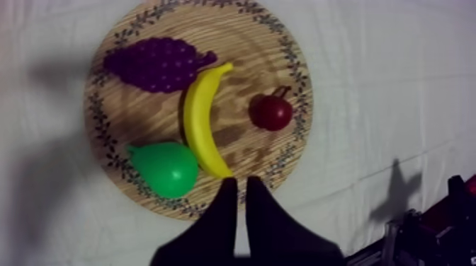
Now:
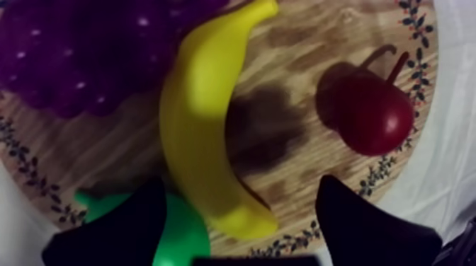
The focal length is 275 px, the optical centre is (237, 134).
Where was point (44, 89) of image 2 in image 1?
[148, 75]
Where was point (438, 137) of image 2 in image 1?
[327, 141]
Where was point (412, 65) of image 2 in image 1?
[296, 95]
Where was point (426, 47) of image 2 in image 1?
[304, 86]
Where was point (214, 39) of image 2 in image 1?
[209, 74]
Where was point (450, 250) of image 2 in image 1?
[378, 253]
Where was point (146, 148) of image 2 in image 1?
[170, 124]
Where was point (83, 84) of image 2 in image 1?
[166, 76]
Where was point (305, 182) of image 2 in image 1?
[245, 156]
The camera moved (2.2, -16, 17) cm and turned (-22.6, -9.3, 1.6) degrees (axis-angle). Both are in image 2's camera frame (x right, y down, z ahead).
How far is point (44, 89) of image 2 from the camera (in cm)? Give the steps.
In image 1: (148, 75)
Lens distortion: too large to triangulate
Estimated depth ≈ 9.5 cm
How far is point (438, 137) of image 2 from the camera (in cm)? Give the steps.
In image 1: (327, 141)
Lens distortion: too large to triangulate
Estimated depth ≈ 21.0 cm
